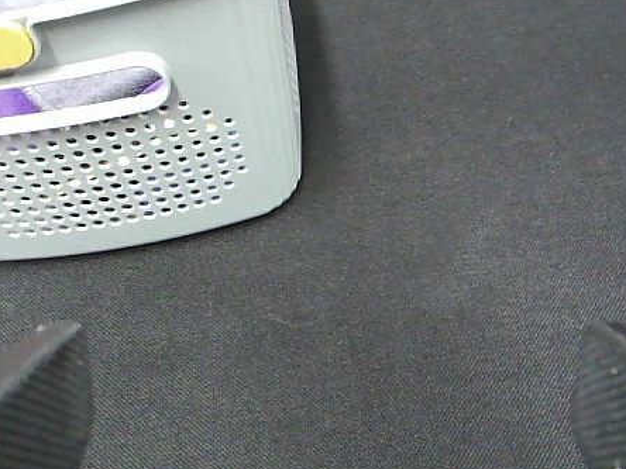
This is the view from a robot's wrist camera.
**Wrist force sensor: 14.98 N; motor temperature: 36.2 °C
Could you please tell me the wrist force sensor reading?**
14.98 N

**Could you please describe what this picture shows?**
A light grey plastic basket with small holes and some purple and grey material inside sits on a dark, fabric-like surface, with ridged gripper fingers visible at the lower left and right edges.

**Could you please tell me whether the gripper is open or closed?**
It is open.

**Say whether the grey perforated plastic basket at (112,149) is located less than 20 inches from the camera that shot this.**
yes

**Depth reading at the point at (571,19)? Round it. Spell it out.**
twenty inches

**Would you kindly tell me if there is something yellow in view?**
Yes, there is something yellow near the upper left.

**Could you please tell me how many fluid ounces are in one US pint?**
16 US fluid ounces

